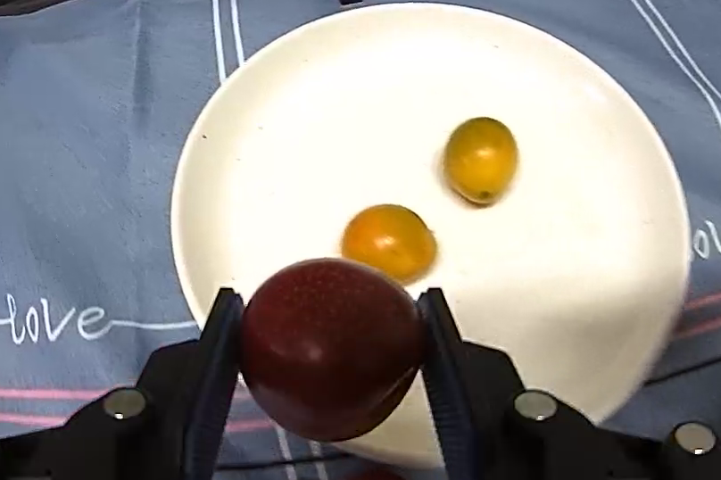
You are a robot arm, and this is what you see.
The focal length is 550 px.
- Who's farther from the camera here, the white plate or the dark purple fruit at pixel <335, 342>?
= white plate
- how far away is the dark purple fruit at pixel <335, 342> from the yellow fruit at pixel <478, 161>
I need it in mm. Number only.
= 179
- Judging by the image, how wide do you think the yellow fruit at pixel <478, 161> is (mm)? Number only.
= 37
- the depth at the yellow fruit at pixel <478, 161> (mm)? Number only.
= 256
